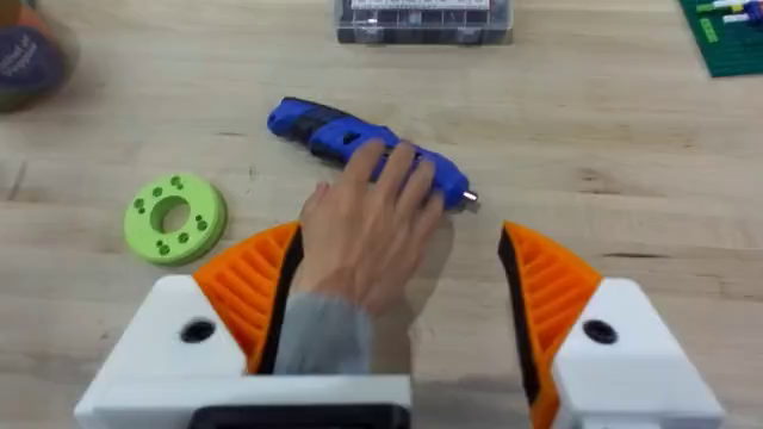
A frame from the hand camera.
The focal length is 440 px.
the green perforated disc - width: 89 millimeters
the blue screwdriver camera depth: 393 millimeters
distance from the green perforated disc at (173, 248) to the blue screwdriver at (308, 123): 165 millimeters
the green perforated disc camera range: 391 millimeters
